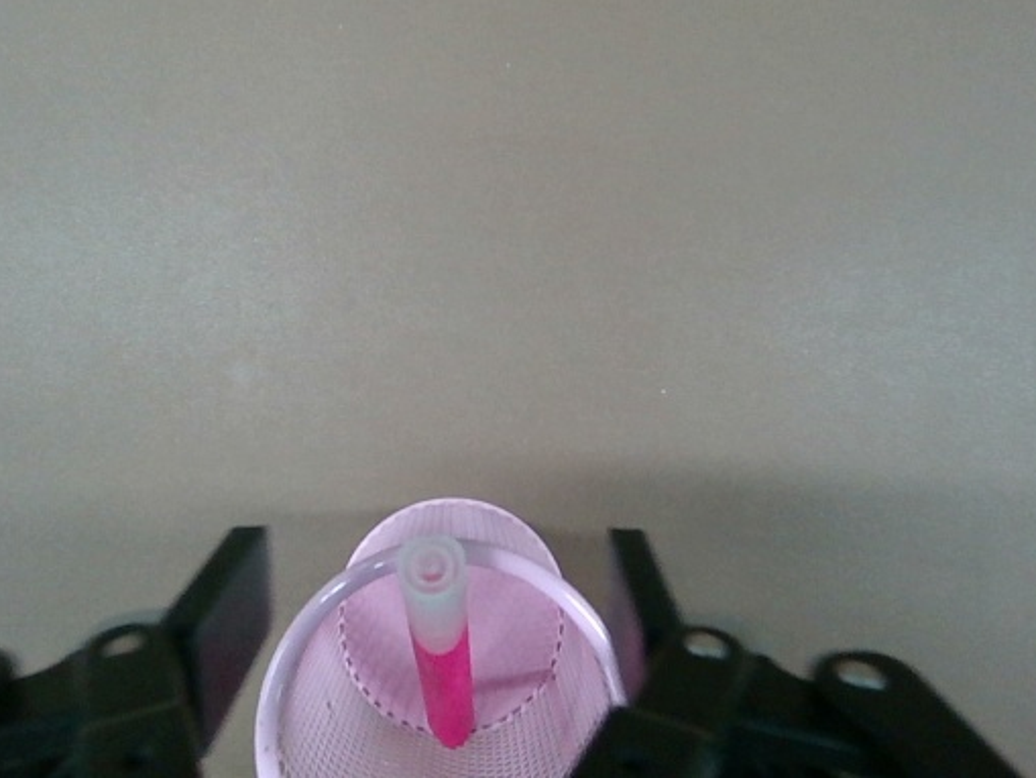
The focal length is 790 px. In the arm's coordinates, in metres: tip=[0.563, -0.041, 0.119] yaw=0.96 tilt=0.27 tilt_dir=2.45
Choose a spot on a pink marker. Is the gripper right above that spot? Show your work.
Pink marker: at (444, 667)
Spot straight below the gripper: (438, 586)
Error right in the image ~ 0.000 m
Error up in the image ~ -0.027 m
Image right, in the arm's axes = (cos(yaw), sin(yaw)) = (cos(0.96), sin(0.96)) = (0.574, 0.819)
Image up, in the arm's axes = (-sin(yaw), cos(yaw)) = (-0.819, 0.574)
Move = error right * image right + error up * image up = 0.000 * (0.574, 0.819) + (-0.027) * (-0.819, 0.574) = (0.022, -0.015) m
Goal = tip + move = (0.563, -0.041) + (0.022, -0.015) = (0.585, -0.056) m
Length of the move = sqrt(0.022**2 + (-0.015)**2) = 0.027 m
Lined up (within 0.02 m)? 0.027 >= 0.02, so no
